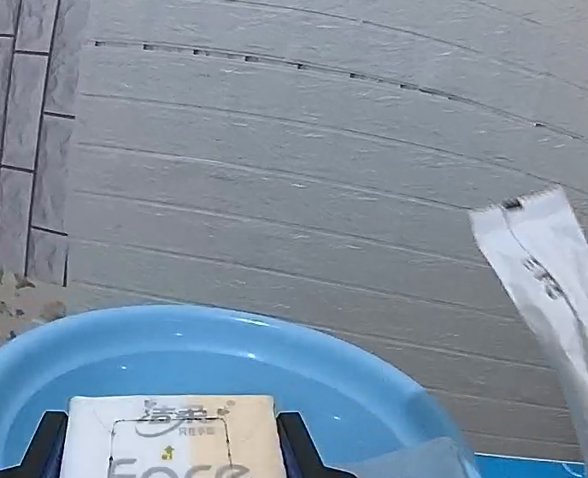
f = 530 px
Distance of the surface at (x=475, y=50) from the lens? 724 mm, roughly.
Distance of the surface at (x=20, y=118) from the lens? 742 mm, roughly.
Distance of the surface at (x=154, y=319) from the lens? 335 mm, roughly.
Distance of the surface at (x=558, y=272) from the lens? 190 mm, roughly.
Distance of the surface at (x=144, y=185) from the lens? 776 mm, roughly.
Distance of the surface at (x=426, y=146) from the lens? 762 mm, roughly.
Depth to the surface at (x=214, y=292), please. It's about 821 mm away.
how far the surface at (x=475, y=50) from the surface at (x=144, y=185) roughly 546 mm
